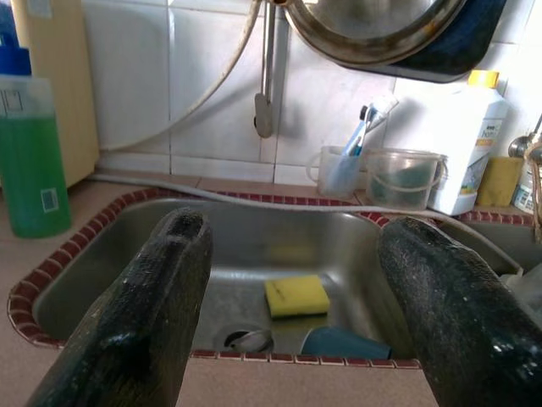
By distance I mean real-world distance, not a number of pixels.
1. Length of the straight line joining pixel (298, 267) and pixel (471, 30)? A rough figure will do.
approx 46 cm
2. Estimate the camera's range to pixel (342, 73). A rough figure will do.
Estimated at 57 cm.
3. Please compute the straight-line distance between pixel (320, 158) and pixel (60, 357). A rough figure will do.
Around 55 cm.
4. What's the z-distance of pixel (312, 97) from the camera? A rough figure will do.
Somewhere near 59 cm.
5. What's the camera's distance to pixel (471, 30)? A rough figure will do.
Close to 51 cm.
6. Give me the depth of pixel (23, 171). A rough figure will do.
It's roughly 35 cm from the lens.
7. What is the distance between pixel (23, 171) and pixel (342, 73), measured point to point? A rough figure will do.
Straight line: 48 cm.
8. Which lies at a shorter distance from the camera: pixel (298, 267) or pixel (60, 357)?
Closer: pixel (60, 357)
